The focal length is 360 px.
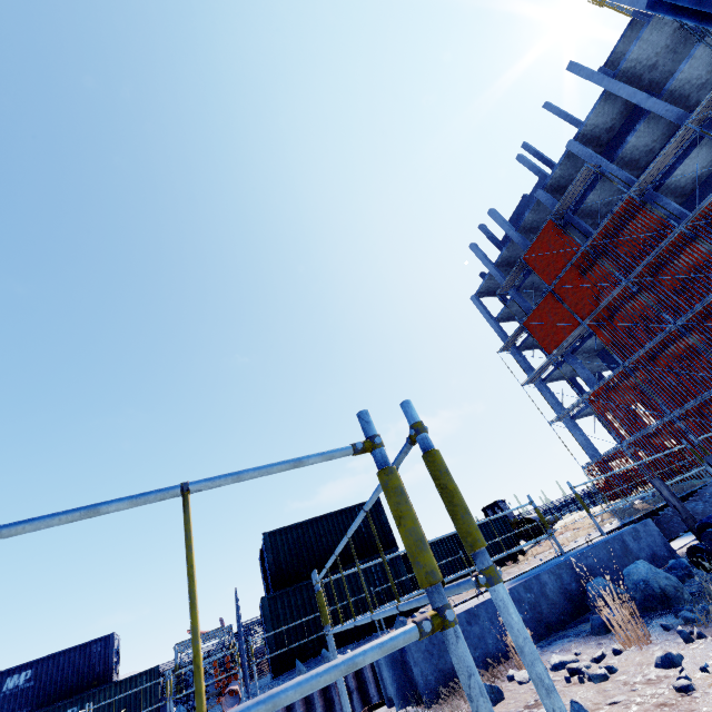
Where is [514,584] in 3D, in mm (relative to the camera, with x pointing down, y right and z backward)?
(2624, 1820, -4086)

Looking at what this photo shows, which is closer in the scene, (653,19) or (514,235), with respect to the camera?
(653,19)

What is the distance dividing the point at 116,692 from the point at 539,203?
46.5m

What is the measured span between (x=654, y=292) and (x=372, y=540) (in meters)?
24.4

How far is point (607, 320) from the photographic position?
2505 cm

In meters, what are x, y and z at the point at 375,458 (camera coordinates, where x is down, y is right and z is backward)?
(0.34, 0.06, -1.17)

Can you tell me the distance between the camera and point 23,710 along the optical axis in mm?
19688

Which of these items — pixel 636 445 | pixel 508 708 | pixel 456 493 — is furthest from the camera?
pixel 636 445

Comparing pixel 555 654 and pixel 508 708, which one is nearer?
pixel 508 708

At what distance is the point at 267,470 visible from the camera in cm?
106

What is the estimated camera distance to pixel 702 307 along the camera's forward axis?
66.5 ft

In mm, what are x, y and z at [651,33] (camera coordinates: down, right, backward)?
(-21189, 19433, -23422)

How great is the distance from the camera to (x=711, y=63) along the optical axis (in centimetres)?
2202

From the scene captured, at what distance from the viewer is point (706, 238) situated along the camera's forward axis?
2125 centimetres

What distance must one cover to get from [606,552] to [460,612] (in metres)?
2.28

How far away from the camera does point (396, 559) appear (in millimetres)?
15867

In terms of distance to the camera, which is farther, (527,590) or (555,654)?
(527,590)

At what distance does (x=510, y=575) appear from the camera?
14.4m

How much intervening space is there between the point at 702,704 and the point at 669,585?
1.88 metres

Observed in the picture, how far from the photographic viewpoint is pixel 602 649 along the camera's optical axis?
2660mm

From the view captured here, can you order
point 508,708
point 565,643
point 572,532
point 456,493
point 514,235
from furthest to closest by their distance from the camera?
1. point 514,235
2. point 572,532
3. point 565,643
4. point 508,708
5. point 456,493

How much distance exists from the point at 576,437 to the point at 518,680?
3282 cm

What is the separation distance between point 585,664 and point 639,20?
47.3m
